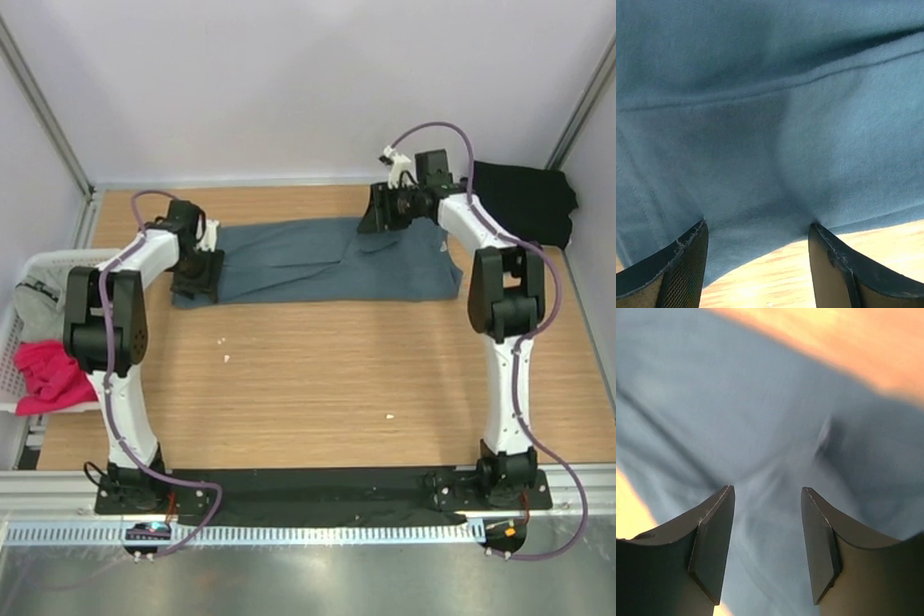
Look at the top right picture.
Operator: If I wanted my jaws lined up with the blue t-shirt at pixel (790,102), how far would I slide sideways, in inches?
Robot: 0.5 inches to the right
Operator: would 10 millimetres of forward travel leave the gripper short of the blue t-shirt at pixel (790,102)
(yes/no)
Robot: Yes
